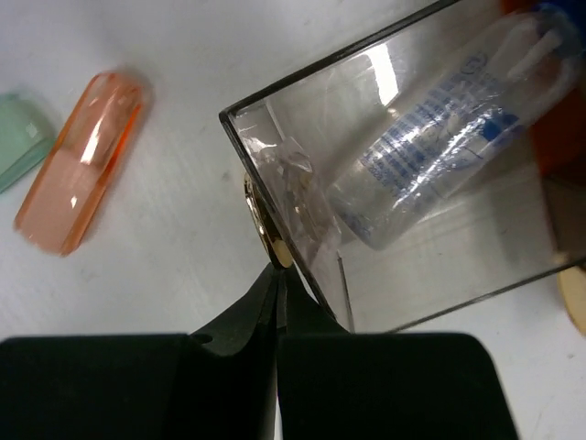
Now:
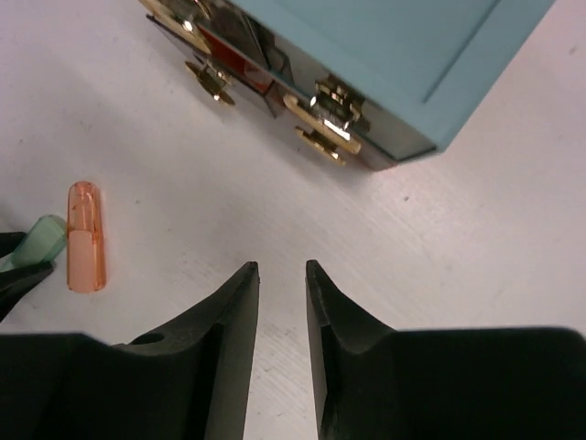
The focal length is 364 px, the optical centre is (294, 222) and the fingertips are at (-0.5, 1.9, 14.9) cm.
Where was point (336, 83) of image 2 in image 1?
out of view
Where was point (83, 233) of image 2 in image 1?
[83, 164]
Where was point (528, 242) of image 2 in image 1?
out of view
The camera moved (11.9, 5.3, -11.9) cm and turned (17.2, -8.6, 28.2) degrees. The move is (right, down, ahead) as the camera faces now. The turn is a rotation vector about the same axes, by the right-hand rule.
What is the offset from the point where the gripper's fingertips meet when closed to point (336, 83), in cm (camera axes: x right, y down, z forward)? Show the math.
In image 1: out of view, so can't triangulate
Estimated depth ~ 14.2 cm
Right of the camera = (x - centre x) * depth / focal length = (336 - 294) * 14.2 / 364 = 1.6 cm
Down from the camera = (y - centre y) * depth / focal length = (83 - 222) * 14.2 / 364 = -5.4 cm
From the fingertips = (right, down, depth) - fingertips = (1.6, -5.4, 14.2) - (-0.5, 1.9, 14.9) = (2.1, -7.3, -0.7) cm
Would closing now pinch that exact spot? no
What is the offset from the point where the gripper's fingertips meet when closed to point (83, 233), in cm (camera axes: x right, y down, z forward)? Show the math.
In image 1: (83, 164)
Lens distortion: small
Corrected for the turn = (83, 164) rotated by (-17.2, 8.6, -28.2) degrees = (167, 361)
Parallax in y = 361 - 233 = 128 px
Pixels from centre = 361 - 222 = 139 px
Depth = (focal length * move down - pixels from centre * move ahead) / parallax = (364 * 5.3 - 139 * (-11.9)) / 128 = (1929.2 - (-1654.1)) / 128 = 3583.3 / 128 = 28.0 cm
Right of the camera ~ -16.5 cm
Down from the camera ~ 0.8 cm
From the fingertips = (right, down, depth) - fingertips = (-16.5, 0.8, 28.0) - (-0.5, 1.9, 14.9) = (-16.0, -1.1, 13.1) cm
Would closing now pinch that exact spot? no
